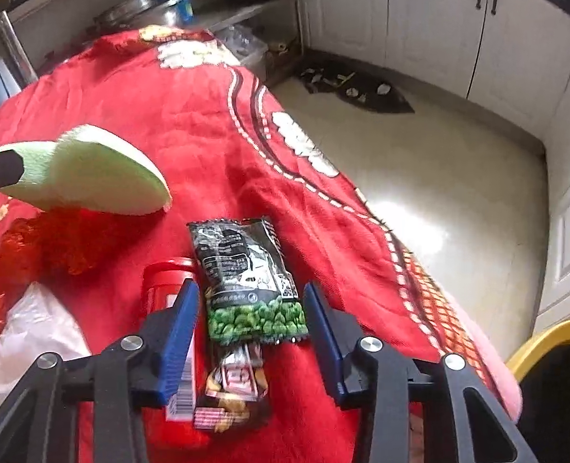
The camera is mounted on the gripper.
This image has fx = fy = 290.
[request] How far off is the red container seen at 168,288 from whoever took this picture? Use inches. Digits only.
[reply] 4.9
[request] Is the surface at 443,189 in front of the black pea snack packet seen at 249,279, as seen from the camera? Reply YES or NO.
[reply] NO
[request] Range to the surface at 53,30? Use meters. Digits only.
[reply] 0.601
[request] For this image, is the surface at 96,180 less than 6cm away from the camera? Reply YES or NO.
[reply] NO
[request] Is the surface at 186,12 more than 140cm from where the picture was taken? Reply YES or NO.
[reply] NO
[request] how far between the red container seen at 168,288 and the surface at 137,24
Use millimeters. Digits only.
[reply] 917
